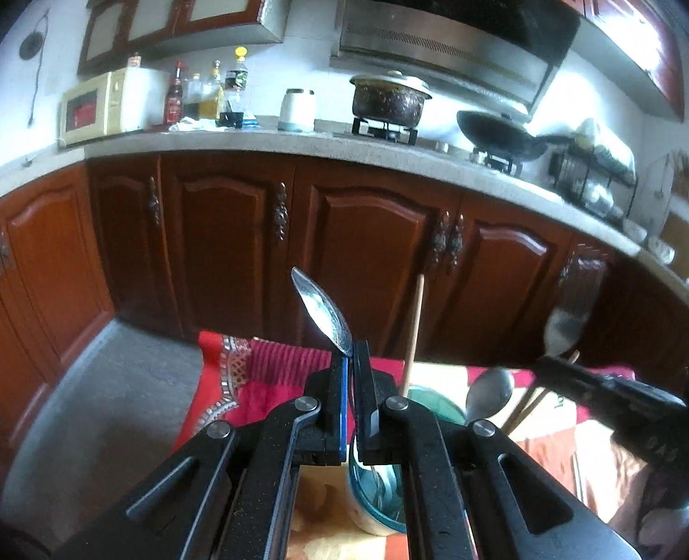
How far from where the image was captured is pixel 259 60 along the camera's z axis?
880 millimetres

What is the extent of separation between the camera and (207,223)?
0.687m

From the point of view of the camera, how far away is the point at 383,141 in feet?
2.217

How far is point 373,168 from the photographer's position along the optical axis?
1.933ft

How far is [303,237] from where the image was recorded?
0.691 metres

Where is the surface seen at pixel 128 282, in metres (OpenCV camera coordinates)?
(-0.810, 0.005, 0.821)

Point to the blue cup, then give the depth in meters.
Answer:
(378, 493), 0.178 meters

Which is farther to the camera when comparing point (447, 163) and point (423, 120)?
point (423, 120)

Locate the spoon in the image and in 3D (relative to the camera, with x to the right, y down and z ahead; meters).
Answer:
(321,311), at (-0.009, 0.012, 0.110)

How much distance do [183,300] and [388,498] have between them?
88.4cm

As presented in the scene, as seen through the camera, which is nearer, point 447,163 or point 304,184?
point 447,163

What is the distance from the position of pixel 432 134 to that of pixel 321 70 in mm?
532

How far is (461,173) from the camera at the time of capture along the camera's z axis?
1.830 ft

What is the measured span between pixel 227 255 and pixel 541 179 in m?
1.372

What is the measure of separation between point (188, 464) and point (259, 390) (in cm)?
30.6

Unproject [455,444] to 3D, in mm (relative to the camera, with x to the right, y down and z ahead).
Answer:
(32, 47, 66)

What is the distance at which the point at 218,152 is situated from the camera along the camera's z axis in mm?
585

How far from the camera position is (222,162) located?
1.965 feet

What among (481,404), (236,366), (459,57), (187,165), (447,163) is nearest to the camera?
(481,404)
